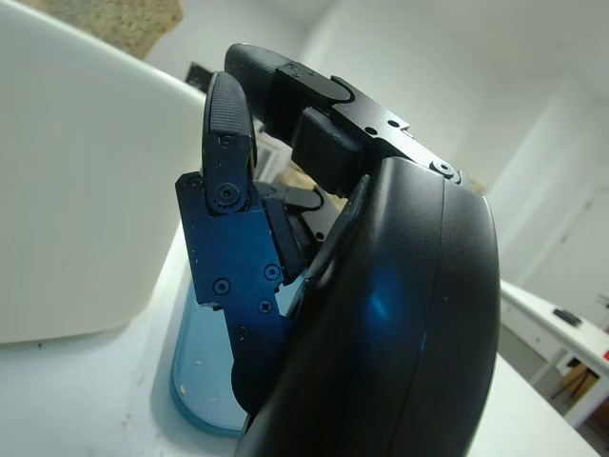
In camera coordinates, point (94, 65) has a depth of one hundred twelve millimetres.
Ranking point (114, 80) and point (217, 36) by depth, the farther comes out as point (217, 36).
The range from the camera to point (55, 26) is one hundred millimetres.
In this image, the depth of point (107, 389) is roughly one hundred fifty-eight millimetres.
Comparing how far point (69, 29) and point (95, 372) are from the camera, the farther is point (95, 372).
